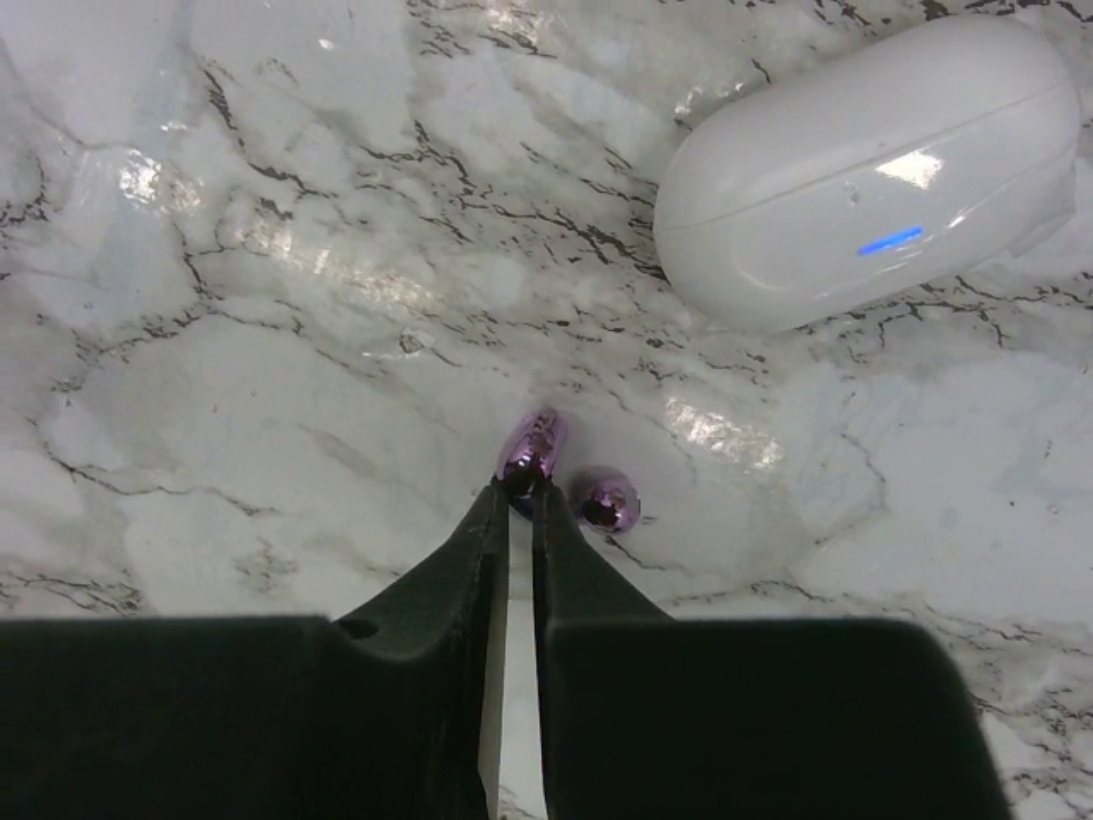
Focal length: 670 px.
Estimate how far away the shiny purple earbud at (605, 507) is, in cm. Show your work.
Physical size ≈ 1.4 cm
Edges: (605, 468), (605, 532)
Size in pixels = 532 - 468 = 64 px
Depth = focal length * physical size / size in pixels = 670 * 1.4 / 64 = 14.7 cm
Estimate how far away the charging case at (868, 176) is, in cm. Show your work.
Physical size ≈ 3.7 cm
Edges: (831, 64), (906, 286)
Size in pixels = sqrt((906 - 831)^2 + (286 - 64)^2) = 234 px
Depth = focal length * physical size / size in pixels = 670 * 3.7 / 234 = 10.6 cm
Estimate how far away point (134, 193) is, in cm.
13.3
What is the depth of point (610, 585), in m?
0.09
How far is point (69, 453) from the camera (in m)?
0.16
